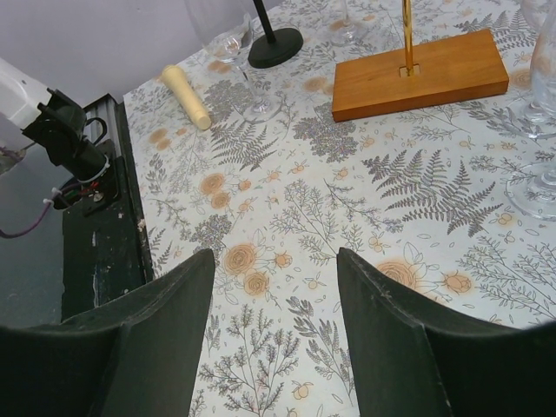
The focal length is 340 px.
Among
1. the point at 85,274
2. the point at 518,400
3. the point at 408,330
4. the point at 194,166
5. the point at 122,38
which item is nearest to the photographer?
the point at 518,400

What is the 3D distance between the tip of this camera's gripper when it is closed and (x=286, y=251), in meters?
0.24

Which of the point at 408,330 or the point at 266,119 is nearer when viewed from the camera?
the point at 408,330

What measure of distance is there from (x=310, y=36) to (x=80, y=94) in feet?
1.82

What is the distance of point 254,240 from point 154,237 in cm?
15.6

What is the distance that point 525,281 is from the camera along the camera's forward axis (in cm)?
28.2

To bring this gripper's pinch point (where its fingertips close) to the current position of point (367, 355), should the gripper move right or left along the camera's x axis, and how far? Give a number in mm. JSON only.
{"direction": "right", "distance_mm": 28}

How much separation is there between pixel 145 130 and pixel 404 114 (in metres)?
0.48

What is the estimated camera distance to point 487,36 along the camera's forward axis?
449 mm

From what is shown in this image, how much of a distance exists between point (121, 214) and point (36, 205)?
23.5 cm

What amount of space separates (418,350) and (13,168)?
966 mm

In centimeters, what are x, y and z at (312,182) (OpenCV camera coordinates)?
(4.3, -3.8, 43.2)

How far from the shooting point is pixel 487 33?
17.85 inches

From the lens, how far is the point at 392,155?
16.24 inches

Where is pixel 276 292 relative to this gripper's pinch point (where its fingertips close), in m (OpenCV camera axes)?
(0.000, 0.064, 0.208)

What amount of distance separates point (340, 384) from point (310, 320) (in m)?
0.06

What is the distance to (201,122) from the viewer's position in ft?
1.90

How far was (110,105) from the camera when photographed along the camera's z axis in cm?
80.6

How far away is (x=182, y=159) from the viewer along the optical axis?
1.841 ft

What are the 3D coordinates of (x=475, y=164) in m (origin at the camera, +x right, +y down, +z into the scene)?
(0.212, -0.051, 0.365)

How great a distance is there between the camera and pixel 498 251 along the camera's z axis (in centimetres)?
30.4

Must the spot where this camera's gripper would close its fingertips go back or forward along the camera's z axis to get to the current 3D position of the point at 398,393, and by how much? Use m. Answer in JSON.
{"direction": "back", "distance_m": 0.075}

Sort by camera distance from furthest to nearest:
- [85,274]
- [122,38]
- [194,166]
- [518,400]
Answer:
[122,38], [194,166], [85,274], [518,400]

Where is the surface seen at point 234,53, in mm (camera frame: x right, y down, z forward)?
(-60, -222, 474)

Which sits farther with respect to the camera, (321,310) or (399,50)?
(399,50)

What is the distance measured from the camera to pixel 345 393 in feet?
0.92

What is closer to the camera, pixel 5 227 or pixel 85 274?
pixel 85 274
